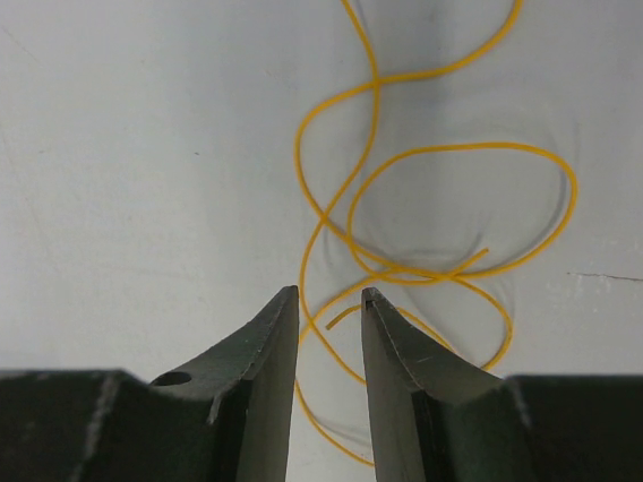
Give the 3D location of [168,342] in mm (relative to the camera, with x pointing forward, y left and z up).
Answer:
(241, 83, -55)

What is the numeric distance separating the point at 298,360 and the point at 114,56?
16.2 cm

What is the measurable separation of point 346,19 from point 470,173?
2.82 inches

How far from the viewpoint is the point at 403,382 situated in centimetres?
7.2

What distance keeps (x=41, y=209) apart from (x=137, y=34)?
11.5 cm

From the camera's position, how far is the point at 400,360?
8.4 centimetres

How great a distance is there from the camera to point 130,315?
0.801 ft

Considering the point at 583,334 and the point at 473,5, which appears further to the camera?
the point at 583,334

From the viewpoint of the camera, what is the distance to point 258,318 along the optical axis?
11.3cm

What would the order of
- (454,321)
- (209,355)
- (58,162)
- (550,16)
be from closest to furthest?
(209,355) → (550,16) → (454,321) → (58,162)

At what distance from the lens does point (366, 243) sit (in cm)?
18.4

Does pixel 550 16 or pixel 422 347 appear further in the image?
pixel 550 16

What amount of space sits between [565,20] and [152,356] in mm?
246

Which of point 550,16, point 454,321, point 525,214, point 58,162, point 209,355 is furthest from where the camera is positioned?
point 58,162

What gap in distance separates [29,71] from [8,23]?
22 mm

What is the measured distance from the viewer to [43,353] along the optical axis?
282mm

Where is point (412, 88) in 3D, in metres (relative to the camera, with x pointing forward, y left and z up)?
(0.160, -0.033, 0.055)

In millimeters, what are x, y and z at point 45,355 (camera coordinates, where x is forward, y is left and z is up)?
(282, 175, -73)

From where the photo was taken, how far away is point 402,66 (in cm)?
15.9

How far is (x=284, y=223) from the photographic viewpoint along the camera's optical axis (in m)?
0.194

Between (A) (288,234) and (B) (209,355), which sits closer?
(B) (209,355)

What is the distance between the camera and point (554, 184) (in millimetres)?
154

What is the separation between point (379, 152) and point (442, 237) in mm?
41
